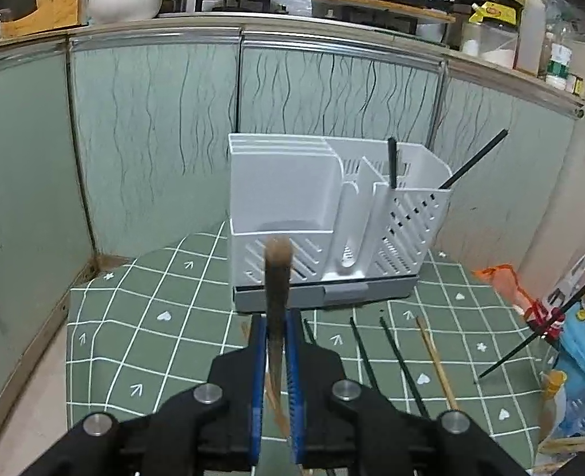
How do the brown chopstick @ column 276, row 283 and the bench @ column 134, row 346 compare, which is closer to the camera?
brown chopstick
Depth comparison between pixel column 137, row 173 and the white rack @ column 317, row 215: which is farther?
pixel column 137, row 173
Could you estimate how far pixel column 497, row 44 is from the camera? Give it in inches.
26
For this photo, is pixel column 398, row 74 or pixel column 538, row 216 closer to the camera?
pixel column 398, row 74
Need depth of pixel column 94, row 303 from the camera. Give it in inches.
15
